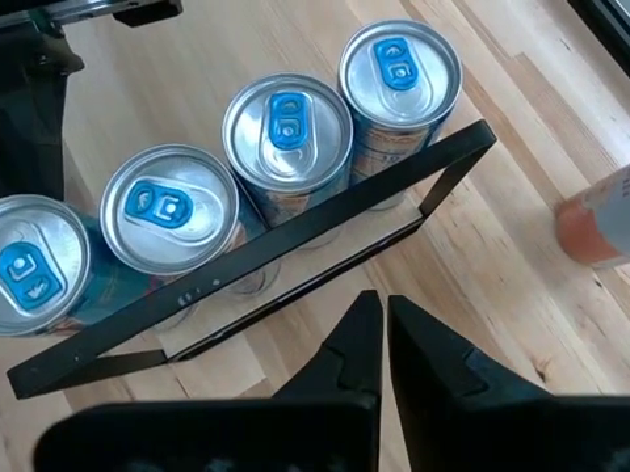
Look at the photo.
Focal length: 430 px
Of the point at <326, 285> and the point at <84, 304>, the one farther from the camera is the point at <326, 285>.
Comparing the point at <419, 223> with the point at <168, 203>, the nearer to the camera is the point at <168, 203>.
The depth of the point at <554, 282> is 0.327 metres.
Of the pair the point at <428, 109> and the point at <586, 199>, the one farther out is the point at <586, 199>.
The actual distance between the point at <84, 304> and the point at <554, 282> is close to 0.322 metres.
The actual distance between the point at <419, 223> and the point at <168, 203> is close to 0.196 metres.
